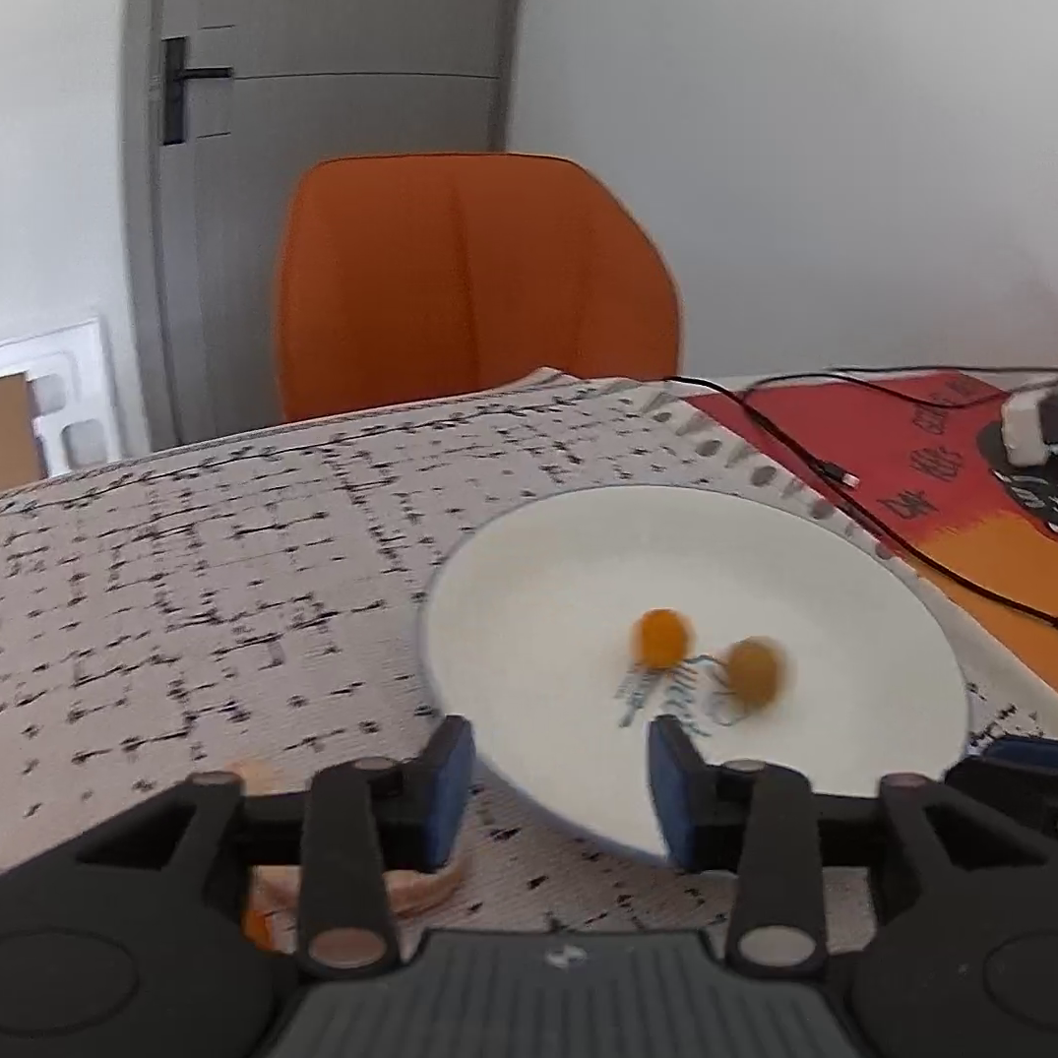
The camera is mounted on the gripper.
Going from the white plate at (897, 592) to the brownish round fruit at (754, 671), what are the camera-frame left/right, up/down and forward/back distances? Give it in millimeters. Answer: left: 73 millimeters, then down: 28 millimeters, then back: 27 millimeters
Can you confirm whether the brownish round fruit at (754, 671) is wider than 40 millimeters? Yes or no? Answer: no
